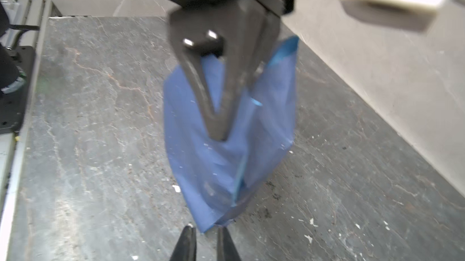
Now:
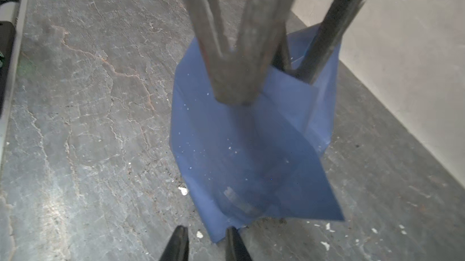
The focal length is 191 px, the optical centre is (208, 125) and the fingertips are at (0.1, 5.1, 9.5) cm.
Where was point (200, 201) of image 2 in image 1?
[189, 196]
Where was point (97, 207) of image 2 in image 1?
[101, 202]
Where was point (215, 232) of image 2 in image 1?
[203, 224]
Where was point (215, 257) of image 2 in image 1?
[204, 246]
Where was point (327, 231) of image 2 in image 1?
[311, 225]
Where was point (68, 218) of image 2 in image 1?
[77, 210]
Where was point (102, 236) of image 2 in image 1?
[105, 226]
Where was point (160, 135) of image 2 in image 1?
[158, 140]
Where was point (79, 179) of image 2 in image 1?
[87, 178]
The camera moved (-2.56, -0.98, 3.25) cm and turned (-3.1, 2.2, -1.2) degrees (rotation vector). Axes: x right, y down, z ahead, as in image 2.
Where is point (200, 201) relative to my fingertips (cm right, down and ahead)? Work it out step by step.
Match in image 1: (189, 196)
Lens distortion: small
Without the rotation = (189, 196) rotated by (3.1, -2.2, 1.2) degrees = (181, 184)
Disparity in x = 181 - 200 = -19 px
Pixels from centre = 181 - 208 = -27 px
Depth = (focal length * move right - pixels from centre * move ahead) / disparity = (191 * (-2.56) - (-27) * 3.25) / (-19) = (-488.96 - (-87.75)) / (-19) = -401.21 / (-19) = 21.1 cm
Right of the camera ≈ -0.8 cm
Down from the camera ≈ 7.8 cm
Offset = (right, down, depth) - fingertips = (-0.8, 7.8, 21.1) - (0.1, 5.1, 9.5) = (-0.9, 2.7, 11.6) cm
Between the fingers? no
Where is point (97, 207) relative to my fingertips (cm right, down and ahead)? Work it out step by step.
Match in image 1: (101, 202)
Lens distortion: small
Without the rotation = (101, 202) rotated by (3.1, -2.2, 1.2) degrees = (92, 189)
Disparity in y = 189 - 207 = -18 px
Pixels from centre = 189 - 125 = 64 px
Depth = (focal length * move down - pixels from centre * move ahead) / disparity = (191 * (-0.98) - 64 * 3.25) / (-18) = (-187.18 - 208) / (-18) = -395.18 / (-18) = 22.0 cm
Right of the camera ≈ -12.8 cm
Down from the camera ≈ 8.8 cm
Offset = (right, down, depth) - fingertips = (-12.8, 8.8, 22.0) - (0.1, 5.1, 9.5) = (-12.9, 3.7, 12.5) cm
Between the fingers? no
